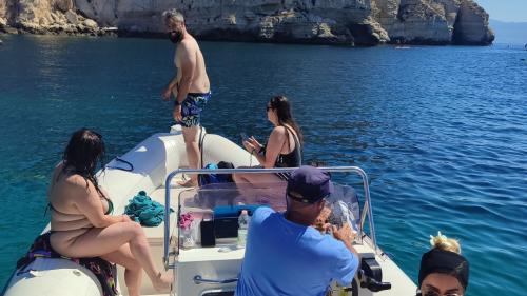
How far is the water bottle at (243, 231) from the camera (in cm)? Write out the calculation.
Opposite edges: (245, 209), (238, 247)
Physical size ≈ 31.0 cm
Size in pixels = sqrt((245 - 238)^2 + (247 - 209)^2) = 39 px
Focal length ≈ 480 px
Depth = focal length * physical size / size in pixels = 480 * 31.0 / 39 = 381.5 cm
